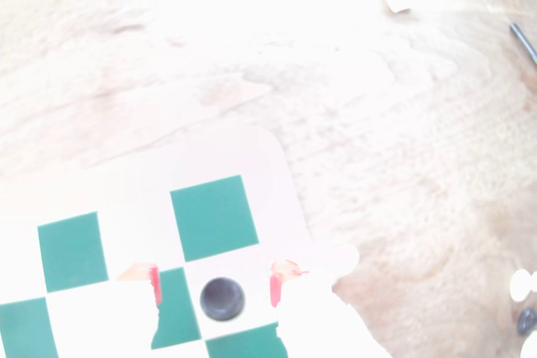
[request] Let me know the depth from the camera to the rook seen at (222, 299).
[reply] 17.2 centimetres from the camera.
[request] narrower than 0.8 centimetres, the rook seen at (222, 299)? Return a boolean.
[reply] False
